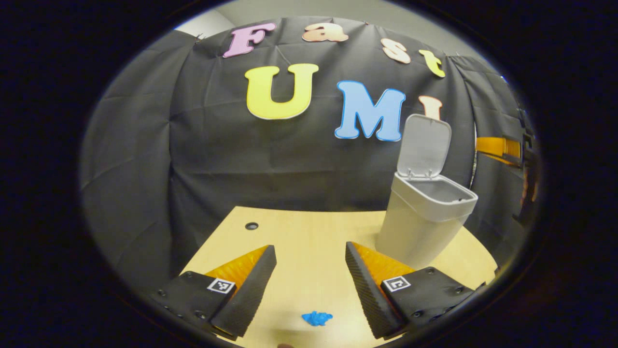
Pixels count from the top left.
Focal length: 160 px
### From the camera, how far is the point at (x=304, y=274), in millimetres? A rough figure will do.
370 mm.

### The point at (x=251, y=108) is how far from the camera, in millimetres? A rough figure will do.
648 mm.

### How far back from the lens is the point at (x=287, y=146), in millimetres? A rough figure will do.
722 mm.

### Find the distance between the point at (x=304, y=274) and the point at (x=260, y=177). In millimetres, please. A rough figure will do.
553 mm.

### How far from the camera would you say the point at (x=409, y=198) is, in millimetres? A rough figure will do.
317 mm.

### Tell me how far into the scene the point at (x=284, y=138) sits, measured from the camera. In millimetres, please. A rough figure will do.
711 mm.

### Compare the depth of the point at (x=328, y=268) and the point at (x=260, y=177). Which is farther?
The point at (x=260, y=177).

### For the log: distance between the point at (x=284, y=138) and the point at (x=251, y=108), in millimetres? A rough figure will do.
246 mm.

